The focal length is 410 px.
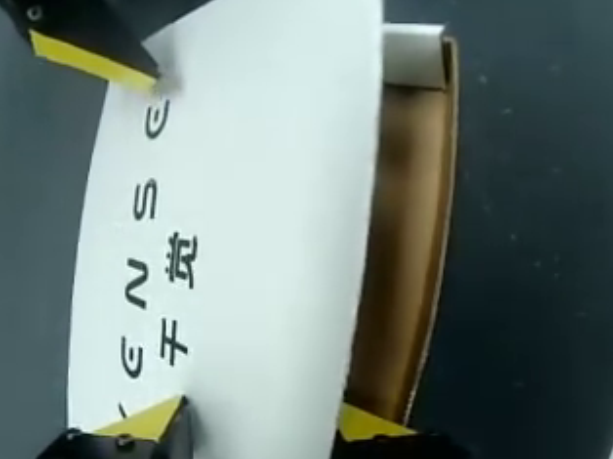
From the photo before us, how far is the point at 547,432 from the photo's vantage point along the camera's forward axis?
0.126 m

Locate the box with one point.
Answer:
(235, 262)

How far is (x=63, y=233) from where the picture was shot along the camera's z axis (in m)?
0.230

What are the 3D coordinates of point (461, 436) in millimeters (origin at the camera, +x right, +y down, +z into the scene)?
(64, 79, 139)

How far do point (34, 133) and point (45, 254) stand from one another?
99mm

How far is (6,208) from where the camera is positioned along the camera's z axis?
263 mm

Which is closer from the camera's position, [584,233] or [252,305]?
[252,305]

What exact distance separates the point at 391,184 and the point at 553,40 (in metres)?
0.101

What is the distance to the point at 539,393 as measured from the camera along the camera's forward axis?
0.131 metres

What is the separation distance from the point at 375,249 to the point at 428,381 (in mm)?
56

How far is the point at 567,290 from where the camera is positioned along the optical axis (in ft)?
0.433

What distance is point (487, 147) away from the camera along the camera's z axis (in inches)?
5.87

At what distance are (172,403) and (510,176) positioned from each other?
142 millimetres

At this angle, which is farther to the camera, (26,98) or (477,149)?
(26,98)

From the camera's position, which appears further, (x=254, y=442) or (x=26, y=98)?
(x=26, y=98)

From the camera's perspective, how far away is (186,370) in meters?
0.114

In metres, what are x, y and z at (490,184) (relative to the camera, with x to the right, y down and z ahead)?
(0.071, -0.018, 0.147)

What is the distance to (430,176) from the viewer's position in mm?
148
